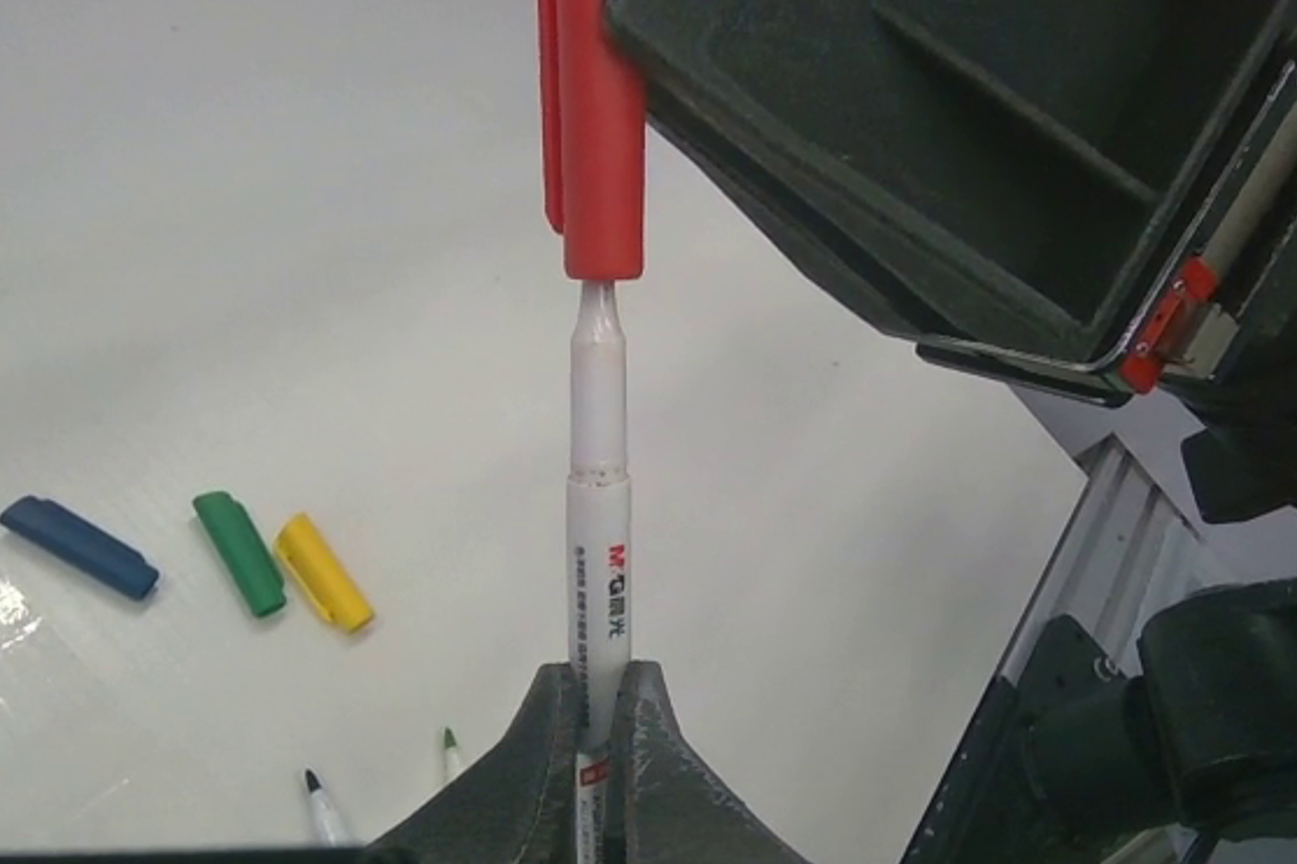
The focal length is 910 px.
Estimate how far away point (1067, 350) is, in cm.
12.7
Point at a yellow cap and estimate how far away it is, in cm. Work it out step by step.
Pixel: (313, 567)
Edges: (287, 528), (357, 629)
Size in the image = sqrt((357 - 287)^2 + (629 - 528)^2) = 123 px
True size: about 4.0 cm
Depth = focal length * true size / size in the image = 910 * 4.0 / 123 = 29.6 cm
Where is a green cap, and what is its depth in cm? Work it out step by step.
Pixel: (247, 557)
Edges: (210, 492), (277, 612)
Size in the image = sqrt((277 - 210)^2 + (612 - 492)^2) = 137 px
True size: about 4.3 cm
Depth = focal length * true size / size in the image = 910 * 4.3 / 137 = 28.6 cm
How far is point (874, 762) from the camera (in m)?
0.39
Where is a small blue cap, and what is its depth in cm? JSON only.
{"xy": [33, 520], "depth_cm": 25.2}
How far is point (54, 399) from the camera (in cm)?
27.9
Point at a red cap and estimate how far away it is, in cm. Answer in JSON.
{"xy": [592, 96], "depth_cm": 11.3}
